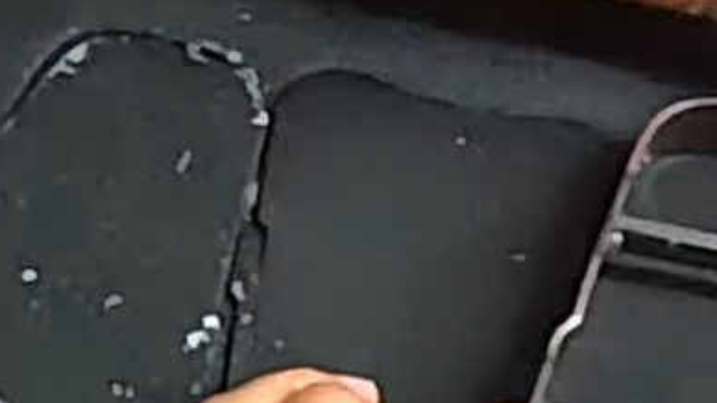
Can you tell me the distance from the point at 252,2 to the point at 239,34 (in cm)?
1.1

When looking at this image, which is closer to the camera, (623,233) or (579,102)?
(623,233)

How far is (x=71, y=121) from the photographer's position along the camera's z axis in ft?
1.451

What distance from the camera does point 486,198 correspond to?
16.90 inches

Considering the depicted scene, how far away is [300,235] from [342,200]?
1.6 centimetres

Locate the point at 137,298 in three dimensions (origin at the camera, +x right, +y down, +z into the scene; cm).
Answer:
(-6.3, 2.8, 41.9)

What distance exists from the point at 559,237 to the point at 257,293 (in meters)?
0.088

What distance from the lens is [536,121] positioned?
1.431ft

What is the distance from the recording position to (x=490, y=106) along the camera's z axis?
439 millimetres

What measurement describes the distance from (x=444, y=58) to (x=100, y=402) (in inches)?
5.64

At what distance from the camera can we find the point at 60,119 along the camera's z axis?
1.451 ft

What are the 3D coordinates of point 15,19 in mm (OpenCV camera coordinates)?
(-102, -54, 450)

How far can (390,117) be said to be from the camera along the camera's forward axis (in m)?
0.440

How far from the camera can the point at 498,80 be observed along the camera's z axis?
442mm

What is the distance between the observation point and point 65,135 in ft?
1.445

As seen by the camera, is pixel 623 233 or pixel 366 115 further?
pixel 366 115

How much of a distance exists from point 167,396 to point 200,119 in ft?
0.277

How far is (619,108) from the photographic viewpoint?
435 millimetres

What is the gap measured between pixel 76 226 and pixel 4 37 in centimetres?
6.4

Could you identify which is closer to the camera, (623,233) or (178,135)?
(623,233)

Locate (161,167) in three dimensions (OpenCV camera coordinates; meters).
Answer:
(-0.057, -0.010, 0.432)
